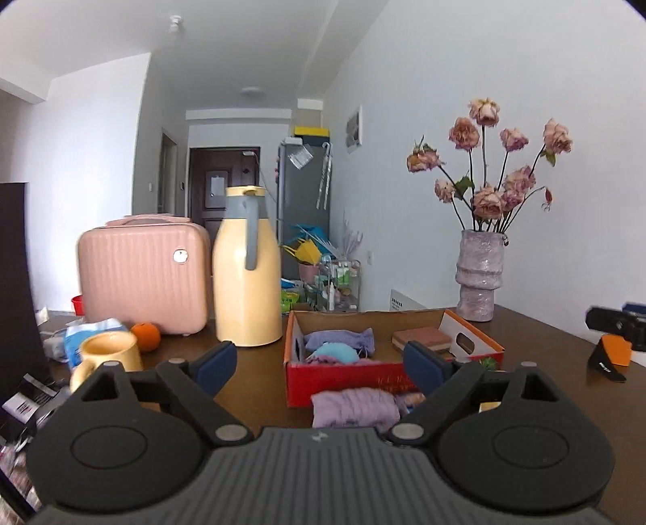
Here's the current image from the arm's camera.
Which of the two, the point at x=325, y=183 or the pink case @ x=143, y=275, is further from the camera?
point at x=325, y=183

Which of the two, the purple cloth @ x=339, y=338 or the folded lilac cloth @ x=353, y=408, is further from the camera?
purple cloth

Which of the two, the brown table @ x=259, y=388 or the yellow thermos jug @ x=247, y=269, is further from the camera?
yellow thermos jug

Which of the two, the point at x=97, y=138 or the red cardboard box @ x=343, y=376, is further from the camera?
point at x=97, y=138

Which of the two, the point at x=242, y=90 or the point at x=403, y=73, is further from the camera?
point at x=242, y=90

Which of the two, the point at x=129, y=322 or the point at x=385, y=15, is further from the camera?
point at x=385, y=15

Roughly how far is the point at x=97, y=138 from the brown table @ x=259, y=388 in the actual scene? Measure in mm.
3025

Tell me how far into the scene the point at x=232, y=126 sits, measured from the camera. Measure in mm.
4390

